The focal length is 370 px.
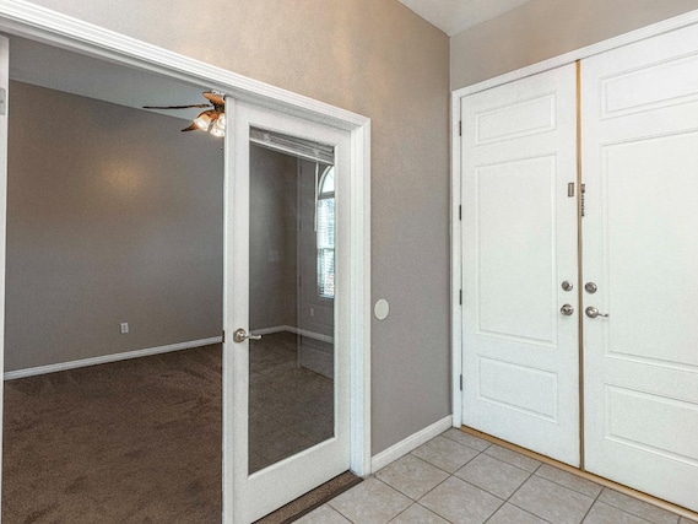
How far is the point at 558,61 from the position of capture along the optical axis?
230 cm

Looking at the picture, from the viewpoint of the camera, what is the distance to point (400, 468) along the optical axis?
7.81ft

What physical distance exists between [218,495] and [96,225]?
12.3 ft

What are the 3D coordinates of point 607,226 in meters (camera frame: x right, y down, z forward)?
(1.53, -0.21, 2.13)

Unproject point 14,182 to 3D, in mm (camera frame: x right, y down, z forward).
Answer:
(-3531, -844, 4084)

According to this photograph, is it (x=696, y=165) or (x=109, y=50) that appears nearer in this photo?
(x=109, y=50)

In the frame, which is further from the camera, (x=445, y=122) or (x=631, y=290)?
(x=445, y=122)

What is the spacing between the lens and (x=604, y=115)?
214cm

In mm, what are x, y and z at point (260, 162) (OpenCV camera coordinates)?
(-461, -524, 1984)

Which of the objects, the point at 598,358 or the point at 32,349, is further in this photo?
the point at 32,349

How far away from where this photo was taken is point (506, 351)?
2.59 m

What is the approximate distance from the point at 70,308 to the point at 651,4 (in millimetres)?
5745

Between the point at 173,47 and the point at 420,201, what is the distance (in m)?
1.71

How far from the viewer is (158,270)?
5090mm

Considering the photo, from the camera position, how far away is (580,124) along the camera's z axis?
2.23m

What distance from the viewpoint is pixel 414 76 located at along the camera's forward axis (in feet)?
8.60

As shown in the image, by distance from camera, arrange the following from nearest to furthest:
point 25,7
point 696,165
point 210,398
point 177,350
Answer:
point 25,7 → point 696,165 → point 210,398 → point 177,350

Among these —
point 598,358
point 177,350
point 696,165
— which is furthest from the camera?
point 177,350

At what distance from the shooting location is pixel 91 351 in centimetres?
453

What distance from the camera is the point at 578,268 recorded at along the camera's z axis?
2.25 m

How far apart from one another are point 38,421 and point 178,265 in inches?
99.5

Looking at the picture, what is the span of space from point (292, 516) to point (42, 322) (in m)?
3.86

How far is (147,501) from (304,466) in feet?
2.85
